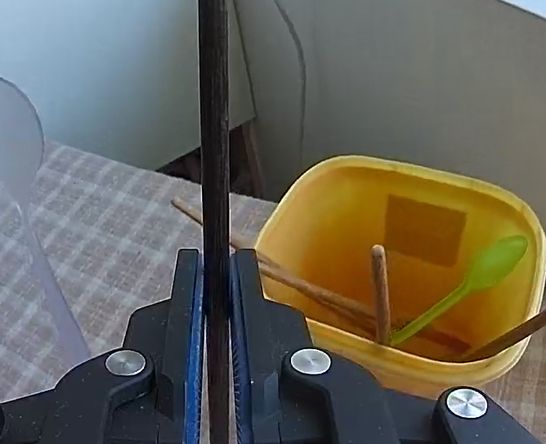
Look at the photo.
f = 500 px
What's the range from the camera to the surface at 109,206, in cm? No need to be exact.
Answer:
The surface at 109,206 appears at a camera distance of 47cm.
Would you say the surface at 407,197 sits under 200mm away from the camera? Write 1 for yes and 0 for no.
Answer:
0
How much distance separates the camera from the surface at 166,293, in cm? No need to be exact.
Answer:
The camera sees the surface at 166,293 at a depth of 40cm.
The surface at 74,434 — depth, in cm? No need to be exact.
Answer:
From where the picture was taken, the surface at 74,434 is about 6cm away.
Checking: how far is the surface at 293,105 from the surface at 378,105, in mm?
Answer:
Between the surface at 293,105 and the surface at 378,105, the distance is 171mm.
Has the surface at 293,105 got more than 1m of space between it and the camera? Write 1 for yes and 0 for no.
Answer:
0
